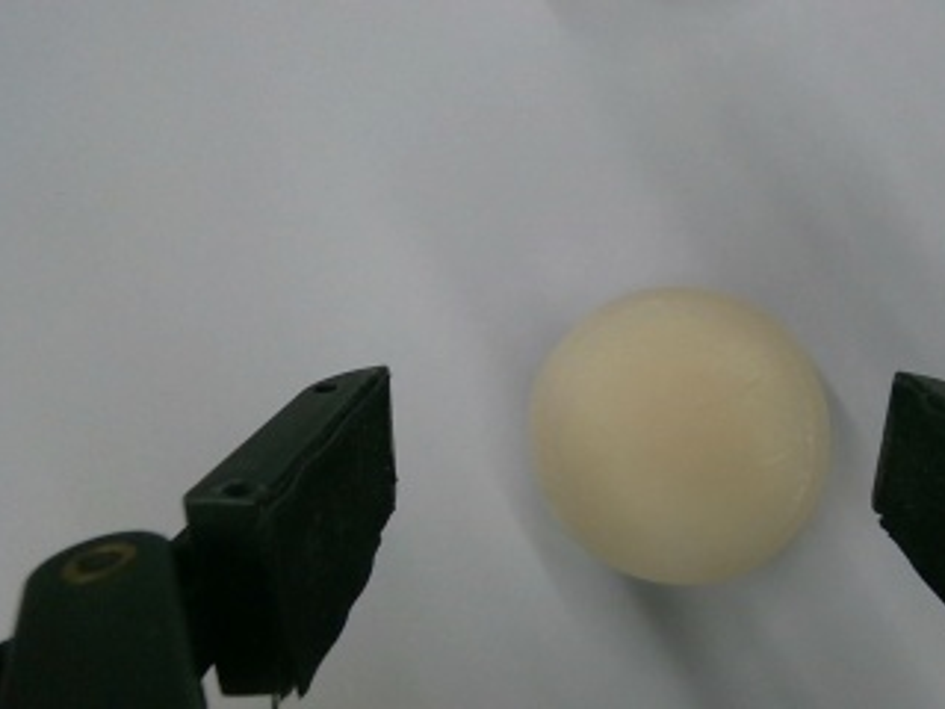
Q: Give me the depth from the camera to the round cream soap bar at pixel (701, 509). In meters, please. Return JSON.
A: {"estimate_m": 0.146}
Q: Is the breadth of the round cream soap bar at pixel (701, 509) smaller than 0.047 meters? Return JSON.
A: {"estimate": false}
